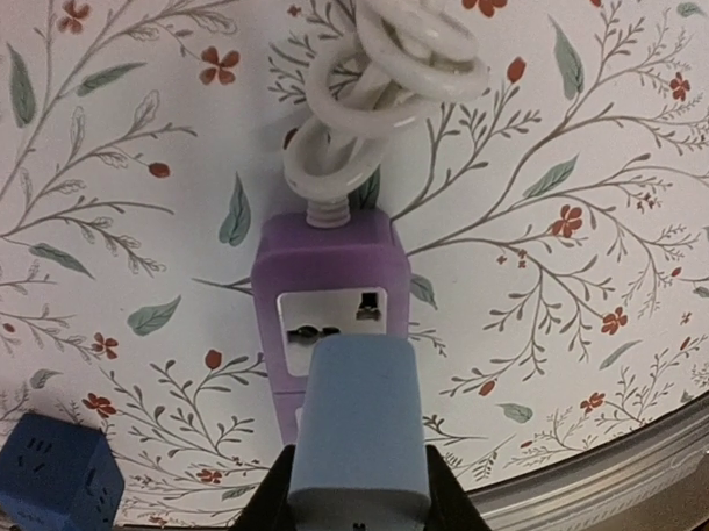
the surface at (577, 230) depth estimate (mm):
152
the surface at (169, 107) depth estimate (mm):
118
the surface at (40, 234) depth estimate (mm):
131
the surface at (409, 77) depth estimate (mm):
86
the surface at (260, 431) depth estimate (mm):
187
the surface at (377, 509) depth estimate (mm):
64
